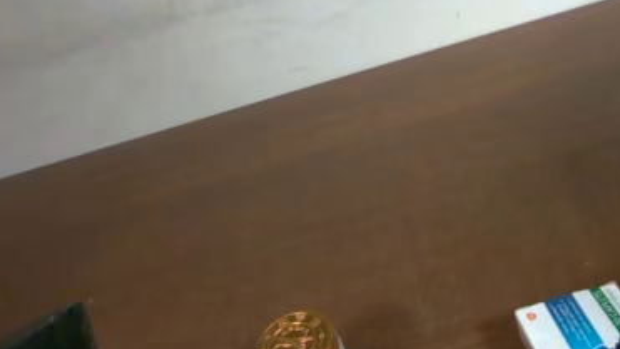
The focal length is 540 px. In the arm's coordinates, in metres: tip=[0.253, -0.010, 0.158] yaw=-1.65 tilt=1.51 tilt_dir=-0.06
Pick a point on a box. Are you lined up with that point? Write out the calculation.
Box: at (570, 326)
Where the gripper would land if lowered straight down: below the picture
Offset right in the picture ≈ 0.061 m
Offset up in the picture ≈ 0.105 m
Picture right, in the arm's axes = (cos(yaw), sin(yaw)) = (cos(-1.65), sin(-1.65)) = (-0.079, -0.997)
Picture up, in the arm's axes = (-sin(yaw), cos(yaw)) = (0.997, -0.079)
Move = offset right * picture right + offset up * picture up = 0.061 * (-0.079, -0.997) + 0.105 * (0.997, -0.079) = (0.100, -0.069) m
Target = tip + move = (0.253, -0.010) + (0.100, -0.069) = (0.353, -0.079) m
Distance to move = sqrt(0.100^2 + (-0.069)^2) = 0.121 m
Lined up (within 0.02 m)? 0.121 >= 0.02, so no
